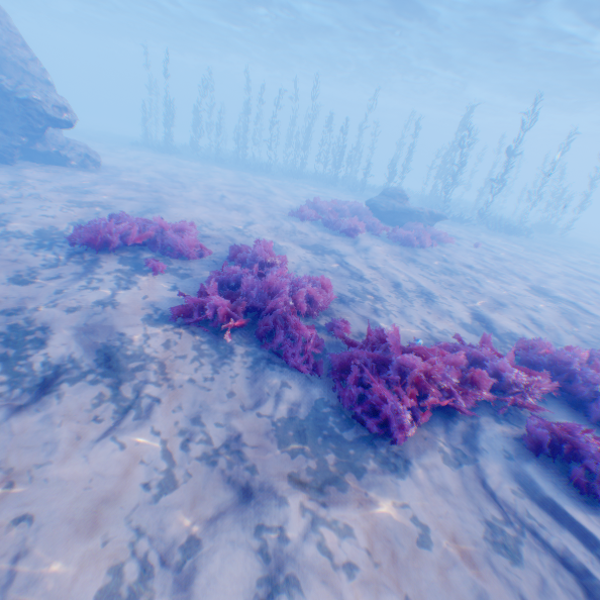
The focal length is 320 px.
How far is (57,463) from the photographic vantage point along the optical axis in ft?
9.32

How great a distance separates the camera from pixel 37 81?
15185 millimetres

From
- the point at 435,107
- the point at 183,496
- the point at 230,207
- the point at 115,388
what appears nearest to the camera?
the point at 183,496

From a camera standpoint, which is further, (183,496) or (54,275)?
(54,275)

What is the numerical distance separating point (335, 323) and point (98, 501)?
418 cm

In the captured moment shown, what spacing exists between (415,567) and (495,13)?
29998 mm

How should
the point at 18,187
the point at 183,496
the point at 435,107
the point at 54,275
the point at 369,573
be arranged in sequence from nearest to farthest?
1. the point at 369,573
2. the point at 183,496
3. the point at 54,275
4. the point at 18,187
5. the point at 435,107

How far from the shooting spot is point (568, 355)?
5.51 m

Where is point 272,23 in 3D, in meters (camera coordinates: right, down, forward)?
(-2.71, -26.59, 30.77)

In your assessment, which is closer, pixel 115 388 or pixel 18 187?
pixel 115 388

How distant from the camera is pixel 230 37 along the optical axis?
38.2 meters

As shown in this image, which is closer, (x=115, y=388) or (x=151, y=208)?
(x=115, y=388)

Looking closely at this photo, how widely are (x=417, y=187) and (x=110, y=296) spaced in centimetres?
6010

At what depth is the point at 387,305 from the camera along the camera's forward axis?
7.50 metres

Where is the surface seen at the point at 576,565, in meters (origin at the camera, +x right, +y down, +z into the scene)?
(2.50, 2.40, 3.03)

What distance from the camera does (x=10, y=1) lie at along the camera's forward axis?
41.5 metres

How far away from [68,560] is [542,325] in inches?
389

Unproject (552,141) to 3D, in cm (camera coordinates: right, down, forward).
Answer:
(5101, -3210, 6678)

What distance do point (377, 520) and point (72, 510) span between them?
258 centimetres

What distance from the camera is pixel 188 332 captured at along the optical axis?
499cm

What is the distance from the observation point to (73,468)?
9.29 feet

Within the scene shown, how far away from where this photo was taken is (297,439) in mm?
3614

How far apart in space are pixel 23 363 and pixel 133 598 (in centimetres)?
299
